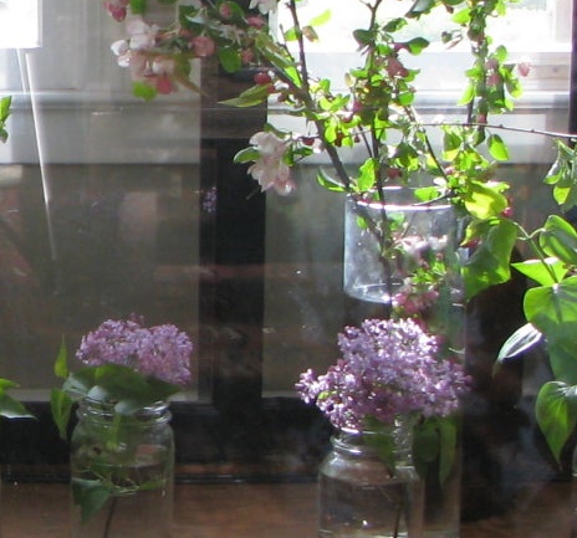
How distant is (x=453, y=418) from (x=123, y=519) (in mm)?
294

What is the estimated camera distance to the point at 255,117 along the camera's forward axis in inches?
53.5

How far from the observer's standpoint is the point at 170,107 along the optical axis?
53.4 inches

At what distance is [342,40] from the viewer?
135cm

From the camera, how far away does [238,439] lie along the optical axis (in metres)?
1.40

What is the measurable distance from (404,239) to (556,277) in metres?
0.14

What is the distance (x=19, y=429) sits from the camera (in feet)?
4.61

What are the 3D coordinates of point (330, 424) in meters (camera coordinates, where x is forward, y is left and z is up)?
(1.39, -0.04, -0.13)

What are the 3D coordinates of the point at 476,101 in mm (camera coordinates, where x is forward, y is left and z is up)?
(1366, -160, 142)

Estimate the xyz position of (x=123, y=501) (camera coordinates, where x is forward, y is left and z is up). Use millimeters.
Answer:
(1402, 141, -199)

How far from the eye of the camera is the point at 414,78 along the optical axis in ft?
4.45

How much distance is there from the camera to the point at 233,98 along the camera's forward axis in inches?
53.4

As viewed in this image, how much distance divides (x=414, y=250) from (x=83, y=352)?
30 cm

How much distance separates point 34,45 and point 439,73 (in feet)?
1.11

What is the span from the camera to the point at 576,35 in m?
1.35

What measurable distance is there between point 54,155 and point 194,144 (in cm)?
12

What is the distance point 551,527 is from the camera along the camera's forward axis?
1.40m

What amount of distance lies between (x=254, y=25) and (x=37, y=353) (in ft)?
1.11
